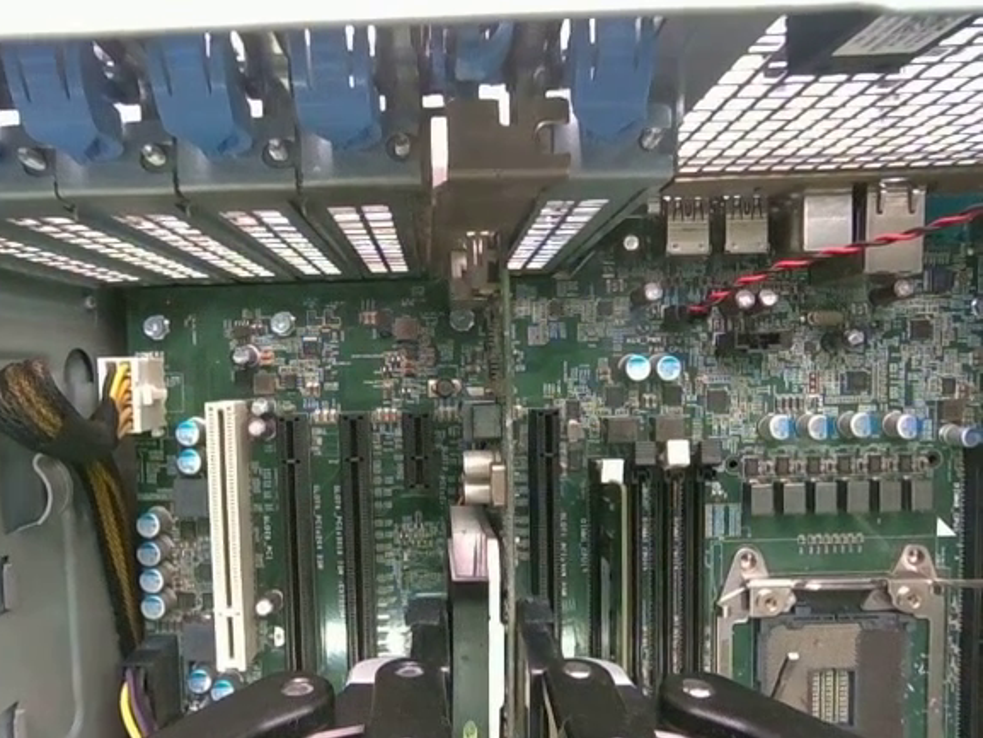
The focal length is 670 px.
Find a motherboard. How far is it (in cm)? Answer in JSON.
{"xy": [728, 486], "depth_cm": 22.0}
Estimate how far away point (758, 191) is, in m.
0.19
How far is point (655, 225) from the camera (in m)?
0.21
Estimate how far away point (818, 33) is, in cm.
8.3
